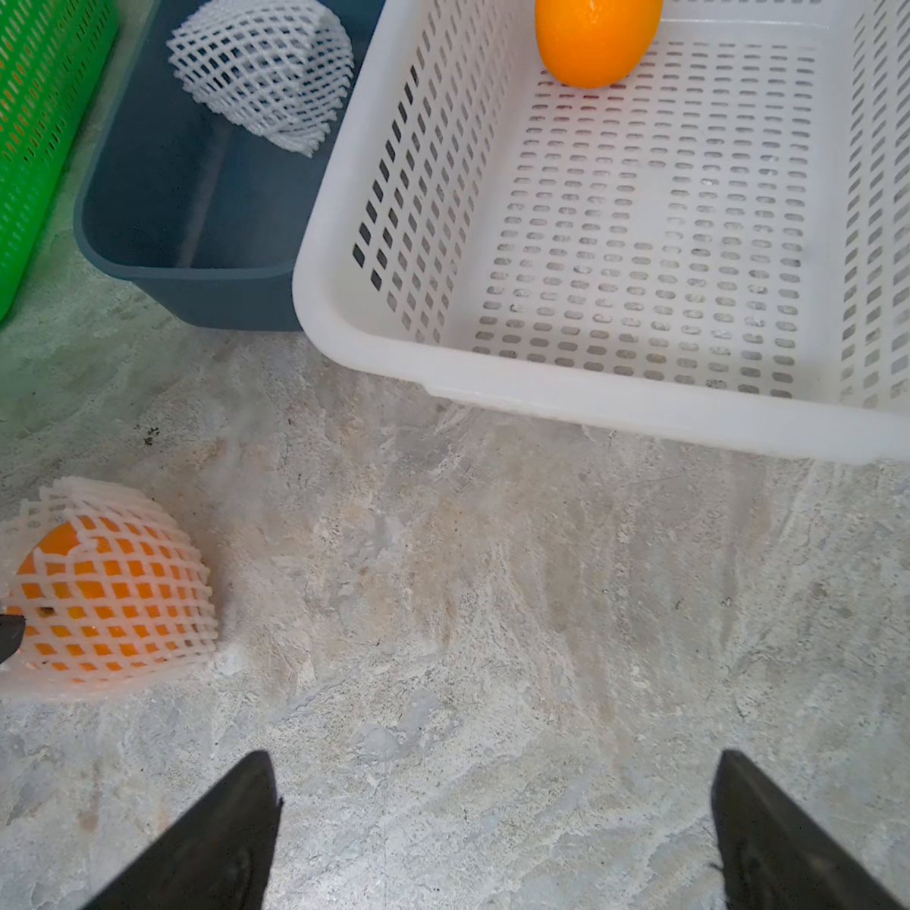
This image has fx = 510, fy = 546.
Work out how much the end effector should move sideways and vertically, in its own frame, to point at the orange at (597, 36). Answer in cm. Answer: Right 6.1 centimetres / up 17.1 centimetres.
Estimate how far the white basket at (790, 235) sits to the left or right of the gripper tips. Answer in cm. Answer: Right 16.7 centimetres.
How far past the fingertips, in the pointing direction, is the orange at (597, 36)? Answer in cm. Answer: About 31.2 centimetres.
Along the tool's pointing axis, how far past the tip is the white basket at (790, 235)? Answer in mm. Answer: About 251 millimetres.
